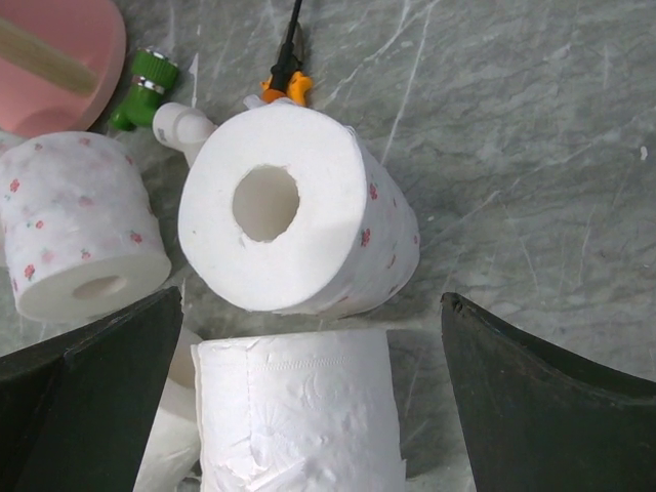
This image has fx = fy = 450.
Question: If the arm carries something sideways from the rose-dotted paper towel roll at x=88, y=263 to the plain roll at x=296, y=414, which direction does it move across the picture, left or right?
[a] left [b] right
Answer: [b] right

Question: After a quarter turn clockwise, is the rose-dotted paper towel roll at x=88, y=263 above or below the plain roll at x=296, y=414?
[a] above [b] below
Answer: [a] above

